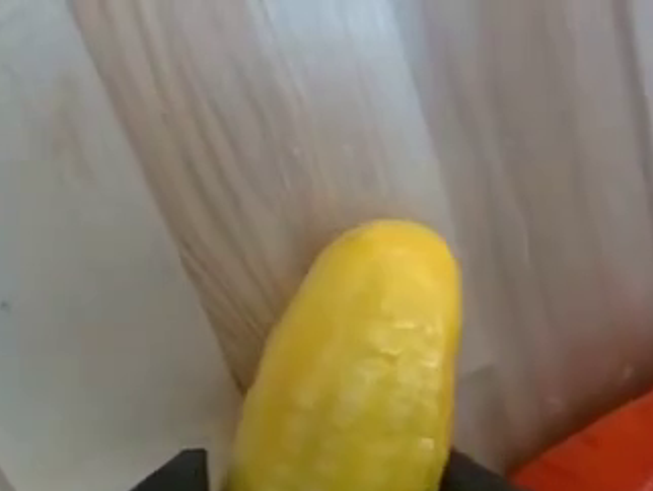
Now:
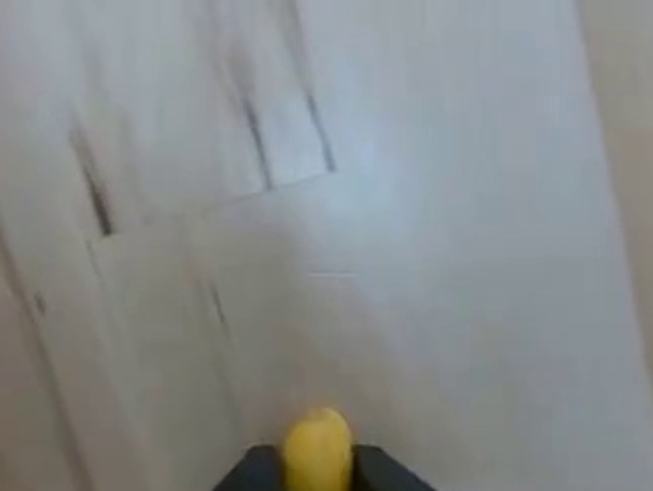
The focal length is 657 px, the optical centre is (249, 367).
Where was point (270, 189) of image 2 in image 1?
out of view
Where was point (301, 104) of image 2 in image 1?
out of view
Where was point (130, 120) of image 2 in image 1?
out of view
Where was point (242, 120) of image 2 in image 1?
out of view
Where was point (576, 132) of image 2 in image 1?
out of view
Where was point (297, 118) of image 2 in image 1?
out of view
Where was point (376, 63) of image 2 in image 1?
out of view
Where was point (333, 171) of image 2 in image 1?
out of view
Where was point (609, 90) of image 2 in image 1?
out of view
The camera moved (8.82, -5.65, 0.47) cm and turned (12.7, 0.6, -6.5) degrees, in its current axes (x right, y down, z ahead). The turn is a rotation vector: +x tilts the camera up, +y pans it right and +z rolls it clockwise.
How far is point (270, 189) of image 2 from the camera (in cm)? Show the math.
Match in image 1: out of view, so can't triangulate
Depth ~ 10.0 cm
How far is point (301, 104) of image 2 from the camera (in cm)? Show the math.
Match in image 1: out of view, so can't triangulate
Depth ~ 9.8 cm
